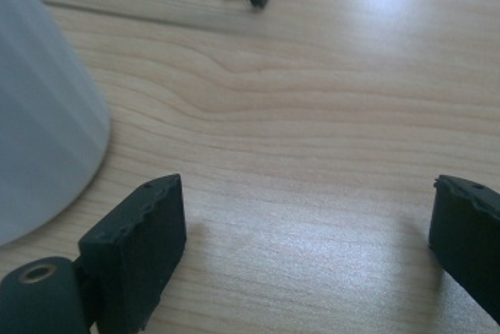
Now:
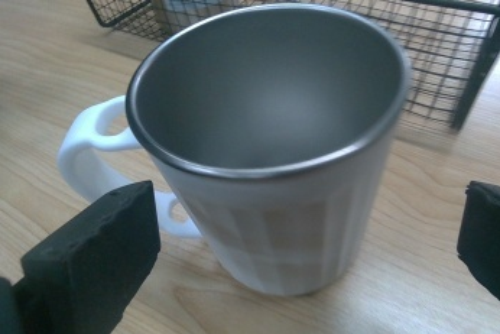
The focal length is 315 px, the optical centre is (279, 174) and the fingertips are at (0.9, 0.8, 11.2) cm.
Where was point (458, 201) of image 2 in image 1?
[249, 88]
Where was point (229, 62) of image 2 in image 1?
out of view
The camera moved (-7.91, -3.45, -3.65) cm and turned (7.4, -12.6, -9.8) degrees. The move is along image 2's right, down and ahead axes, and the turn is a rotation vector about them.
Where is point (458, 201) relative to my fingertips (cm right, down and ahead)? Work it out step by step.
Match in image 1: (249, 88)
Lens distortion: small
Without the rotation = (249, 88) rotated by (-7.4, 12.6, 9.8) degrees = (330, 132)
Disparity in x = 330 − 458 = -128 px
Pixels from centre = 330 − 279 = 51 px
Depth = (focal length × move right − pixels from centre × move ahead) / disparity = (315 × (-7.91) − 51 × (-3.65)) / (-128) = (-2491.65 − (-186.15)) / (-128) = -2305.5 / (-128) = 18.0 cm
Right of the camera ≈ 10.4 cm
Down from the camera ≈ 1.6 cm
From the fingertips = (right, down, depth) − fingertips = (10.4, 1.6, 18.0) − (0.9, 0.8, 11.2) = (9.5, 0.8, 6.8) cm
Between the fingers? no
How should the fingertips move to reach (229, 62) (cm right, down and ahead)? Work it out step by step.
Match in image 1: out of view, so can't triangulate
Depth by eye ≈ 12.3 cm
Right of the camera = (x − centre x) × depth / focal length = (229 − 279) × 12.3 / 315 = -2.0 cm
Down from the camera = (y − centre y) × depth / focal length = (62 − 174) × 12.3 / 315 = -4.4 cm
From the fingertips = (right, down, depth) − fingertips = (-2.0, -4.4, 12.3) − (0.9, 0.8, 11.2) = (-2.9, -5.2, 1.1) cm
Between the fingers? no
